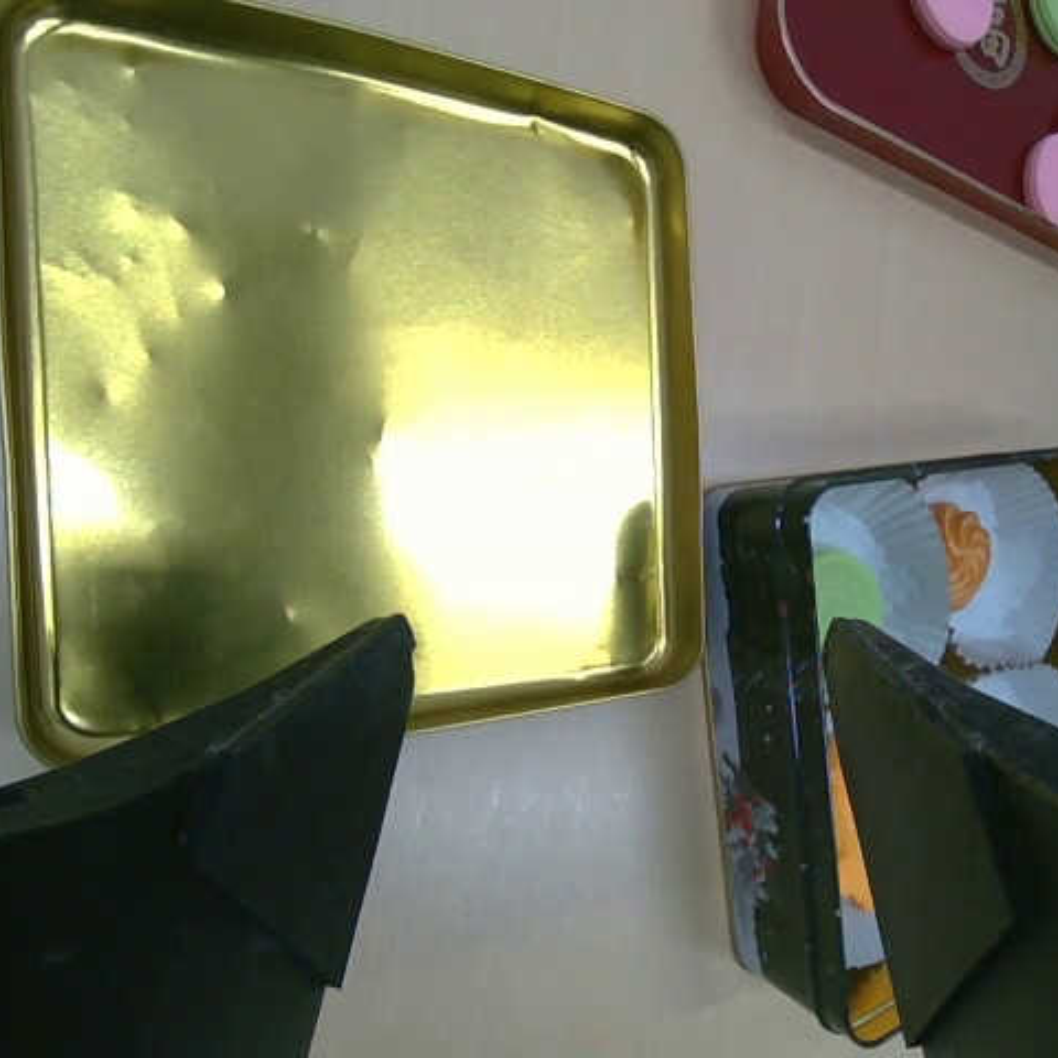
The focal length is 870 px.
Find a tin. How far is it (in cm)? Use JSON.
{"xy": [349, 331], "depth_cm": 22.3}
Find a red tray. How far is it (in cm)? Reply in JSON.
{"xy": [854, 67], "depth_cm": 31.2}
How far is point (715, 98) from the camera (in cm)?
28.4
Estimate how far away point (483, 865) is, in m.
0.244
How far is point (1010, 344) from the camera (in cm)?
36.7
